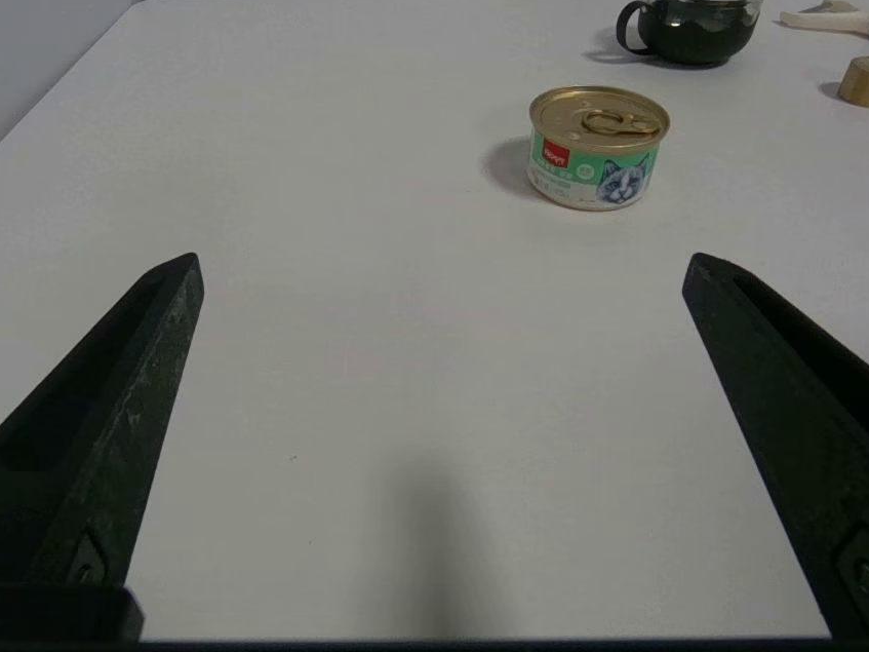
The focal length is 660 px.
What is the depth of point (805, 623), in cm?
18.1
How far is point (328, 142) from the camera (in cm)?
39.0
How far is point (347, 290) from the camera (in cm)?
29.2
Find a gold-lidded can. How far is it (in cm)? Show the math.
Position in the image: (597, 124)
Opposite edges: (530, 145), (657, 150)
Span in the image = √((657 − 530)² + (150 − 145)²) = 127 px
Physical span ≈ 5.9 cm
Depth = focal length × physical span / span in the image = 660 × 5.9 / 127 = 30.7 cm
